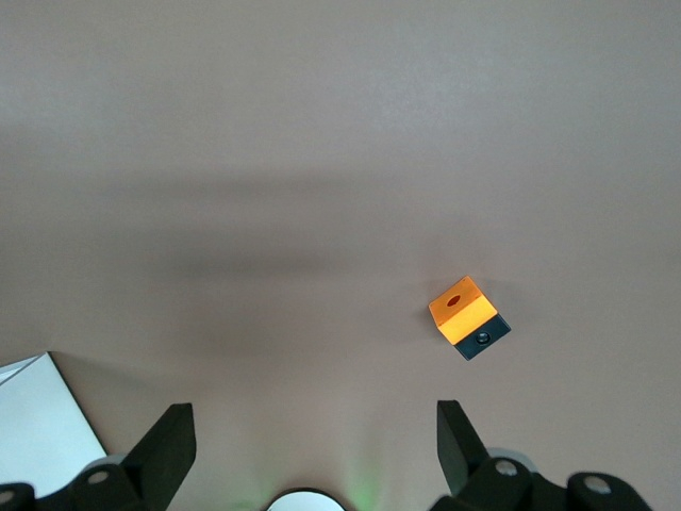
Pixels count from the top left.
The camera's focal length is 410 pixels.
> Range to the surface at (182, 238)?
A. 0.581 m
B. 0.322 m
A. 0.581 m
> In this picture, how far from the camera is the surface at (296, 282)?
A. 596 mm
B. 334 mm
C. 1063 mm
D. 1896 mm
A. 596 mm
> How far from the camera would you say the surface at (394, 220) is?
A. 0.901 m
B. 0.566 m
B. 0.566 m
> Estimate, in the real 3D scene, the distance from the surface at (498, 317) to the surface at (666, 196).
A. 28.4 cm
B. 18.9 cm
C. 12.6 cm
A. 28.4 cm
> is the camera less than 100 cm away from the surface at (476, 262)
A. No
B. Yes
B. Yes
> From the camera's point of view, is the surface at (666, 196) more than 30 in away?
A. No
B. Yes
A. No
